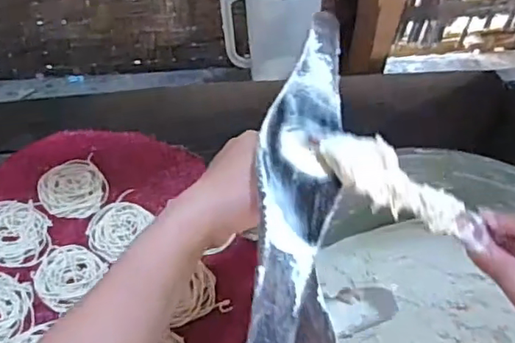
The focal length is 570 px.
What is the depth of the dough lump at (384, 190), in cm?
37.4
